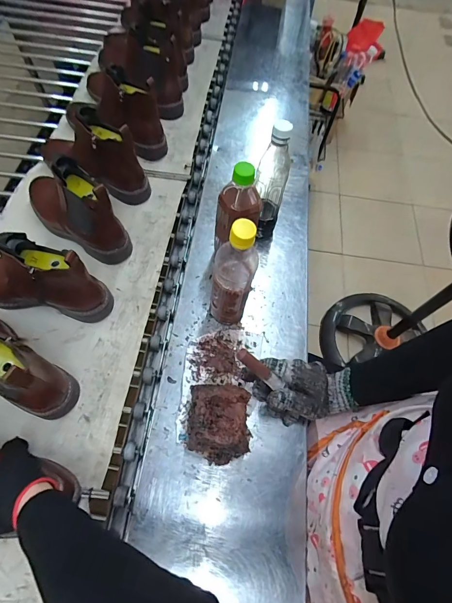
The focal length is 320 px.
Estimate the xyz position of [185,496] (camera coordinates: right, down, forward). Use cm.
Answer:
(-5.3, 26.1, 43.4)

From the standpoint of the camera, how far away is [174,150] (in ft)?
2.557

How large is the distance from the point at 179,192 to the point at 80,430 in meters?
0.509

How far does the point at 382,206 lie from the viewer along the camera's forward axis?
1709mm

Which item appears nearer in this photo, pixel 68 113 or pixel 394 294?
pixel 68 113

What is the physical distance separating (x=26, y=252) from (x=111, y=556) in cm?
39.3

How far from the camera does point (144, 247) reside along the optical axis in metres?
0.641

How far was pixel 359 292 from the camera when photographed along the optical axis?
142.3 centimetres

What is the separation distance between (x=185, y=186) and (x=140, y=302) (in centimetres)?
30.3

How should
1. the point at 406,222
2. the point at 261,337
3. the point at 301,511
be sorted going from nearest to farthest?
the point at 301,511 → the point at 261,337 → the point at 406,222

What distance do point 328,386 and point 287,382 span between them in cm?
6.1

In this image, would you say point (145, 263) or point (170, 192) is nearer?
point (145, 263)

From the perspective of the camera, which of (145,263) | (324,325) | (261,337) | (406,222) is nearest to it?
(261,337)

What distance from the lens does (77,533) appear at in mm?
297

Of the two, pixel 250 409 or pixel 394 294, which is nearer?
pixel 250 409

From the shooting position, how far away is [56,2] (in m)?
1.122

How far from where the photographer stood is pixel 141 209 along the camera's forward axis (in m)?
0.684

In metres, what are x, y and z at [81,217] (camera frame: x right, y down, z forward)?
(-0.239, -0.139, 0.538)

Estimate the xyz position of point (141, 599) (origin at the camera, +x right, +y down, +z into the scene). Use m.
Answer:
(-0.059, 0.209, 0.228)

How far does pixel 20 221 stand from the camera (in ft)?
2.099

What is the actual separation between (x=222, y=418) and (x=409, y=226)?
5.781 ft

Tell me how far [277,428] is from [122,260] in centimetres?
40.9

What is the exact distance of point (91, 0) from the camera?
1137mm
